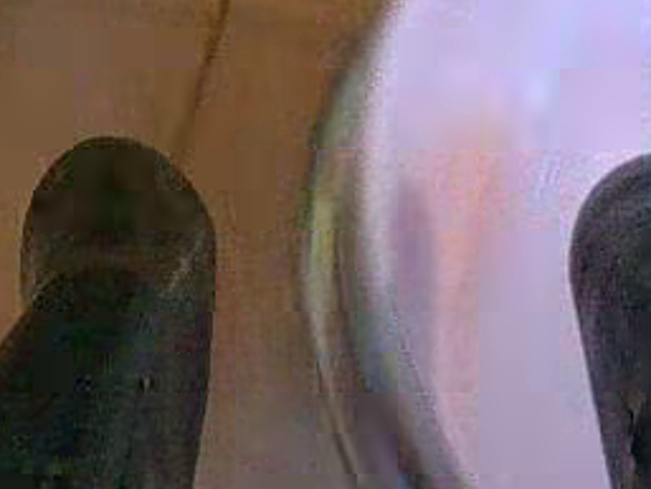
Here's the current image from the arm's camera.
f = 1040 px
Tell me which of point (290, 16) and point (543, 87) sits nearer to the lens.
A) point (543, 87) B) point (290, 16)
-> A
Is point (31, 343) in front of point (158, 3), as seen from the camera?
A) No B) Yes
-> B
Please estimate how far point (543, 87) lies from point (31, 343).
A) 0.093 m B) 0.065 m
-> A
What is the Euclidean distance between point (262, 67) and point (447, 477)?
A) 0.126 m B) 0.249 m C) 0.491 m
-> A
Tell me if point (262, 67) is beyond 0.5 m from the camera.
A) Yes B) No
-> B
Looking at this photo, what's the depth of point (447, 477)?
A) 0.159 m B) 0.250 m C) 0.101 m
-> C
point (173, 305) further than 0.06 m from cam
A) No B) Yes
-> B
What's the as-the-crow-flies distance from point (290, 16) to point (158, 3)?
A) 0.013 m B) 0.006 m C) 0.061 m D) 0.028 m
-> D
